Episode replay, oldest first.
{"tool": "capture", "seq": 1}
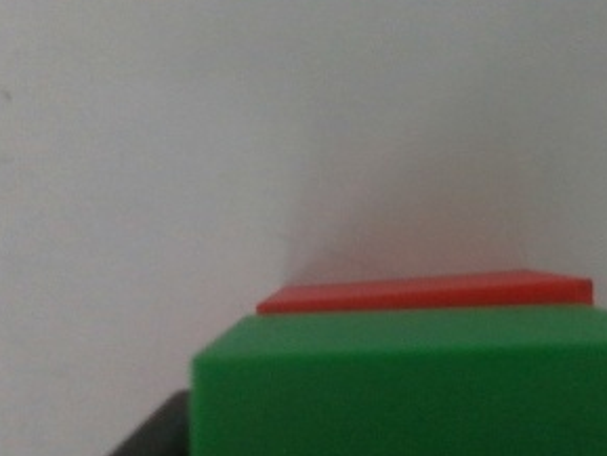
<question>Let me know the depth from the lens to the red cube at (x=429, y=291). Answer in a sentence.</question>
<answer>Looking through the camera, the red cube at (x=429, y=291) is about 17.7 cm away.</answer>
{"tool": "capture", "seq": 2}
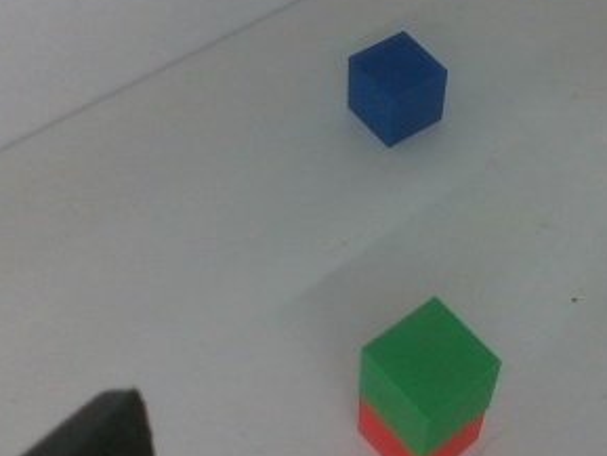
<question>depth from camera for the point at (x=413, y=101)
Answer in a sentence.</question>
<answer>The range from the camera to the point at (x=413, y=101) is 68.3 cm.</answer>
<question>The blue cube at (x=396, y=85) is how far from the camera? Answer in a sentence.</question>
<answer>The camera is separated from the blue cube at (x=396, y=85) by 67.6 cm.</answer>
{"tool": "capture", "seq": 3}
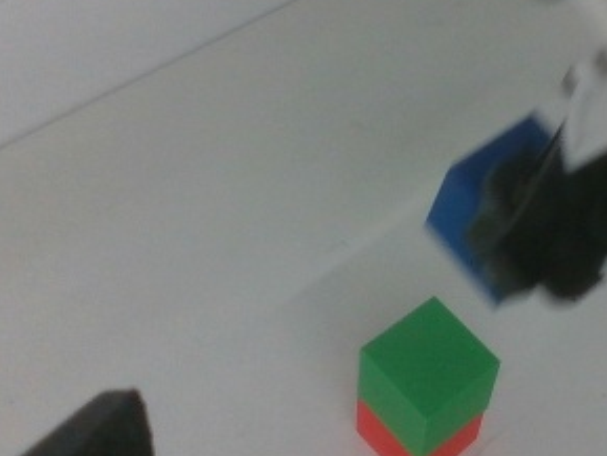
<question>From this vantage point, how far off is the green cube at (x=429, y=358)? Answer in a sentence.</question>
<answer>The green cube at (x=429, y=358) lies at roughly 47.4 cm from the camera.</answer>
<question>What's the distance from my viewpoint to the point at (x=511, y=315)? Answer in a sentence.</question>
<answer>The estimated depth of the point at (x=511, y=315) from the camera is 60.5 cm.</answer>
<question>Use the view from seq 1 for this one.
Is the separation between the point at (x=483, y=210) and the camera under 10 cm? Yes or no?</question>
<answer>no</answer>
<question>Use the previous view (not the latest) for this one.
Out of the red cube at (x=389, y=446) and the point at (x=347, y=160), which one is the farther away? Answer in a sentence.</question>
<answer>Depth comparison of the red cube at (x=389, y=446) and the point at (x=347, y=160): the farther is the point at (x=347, y=160).</answer>
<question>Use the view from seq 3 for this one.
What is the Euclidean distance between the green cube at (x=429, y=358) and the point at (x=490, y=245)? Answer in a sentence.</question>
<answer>The actual distance between the green cube at (x=429, y=358) and the point at (x=490, y=245) is close to 15.0 cm.</answer>
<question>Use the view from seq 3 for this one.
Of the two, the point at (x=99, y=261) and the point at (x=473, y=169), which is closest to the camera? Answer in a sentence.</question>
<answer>Out of the point at (x=99, y=261) and the point at (x=473, y=169), closest to the camera is the point at (x=473, y=169).</answer>
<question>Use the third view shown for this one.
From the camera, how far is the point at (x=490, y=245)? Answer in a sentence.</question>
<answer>The point at (x=490, y=245) is at a depth of 33.6 cm.</answer>
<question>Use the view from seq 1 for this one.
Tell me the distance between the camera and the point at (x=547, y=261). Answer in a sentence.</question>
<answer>The distance between the lens and the point at (x=547, y=261) is 18.7 cm.</answer>
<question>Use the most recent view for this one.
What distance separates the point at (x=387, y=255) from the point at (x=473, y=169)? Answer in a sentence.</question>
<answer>The distance separating the point at (x=387, y=255) and the point at (x=473, y=169) is roughly 27.5 cm.</answer>
